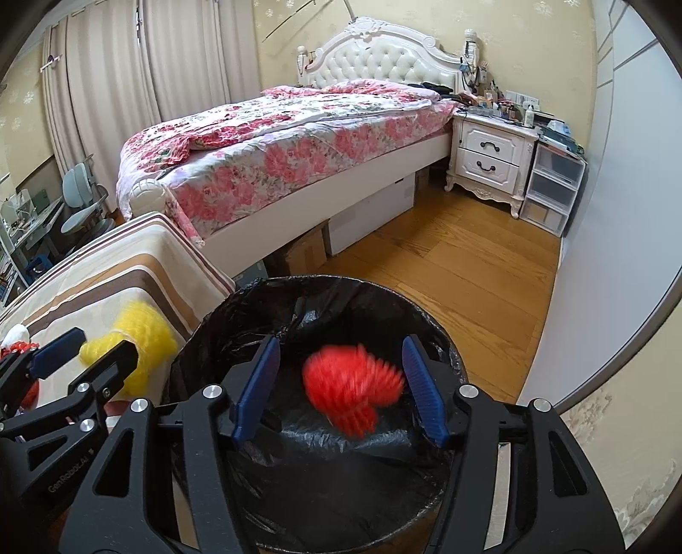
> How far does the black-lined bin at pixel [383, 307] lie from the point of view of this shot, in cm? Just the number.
26.1
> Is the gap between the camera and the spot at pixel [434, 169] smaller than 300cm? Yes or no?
Yes.
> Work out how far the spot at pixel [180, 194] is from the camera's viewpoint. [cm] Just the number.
52.6
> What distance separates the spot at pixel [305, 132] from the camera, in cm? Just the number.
71.8
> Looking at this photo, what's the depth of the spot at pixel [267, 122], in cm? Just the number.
70.7
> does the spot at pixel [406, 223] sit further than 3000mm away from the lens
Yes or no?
No.
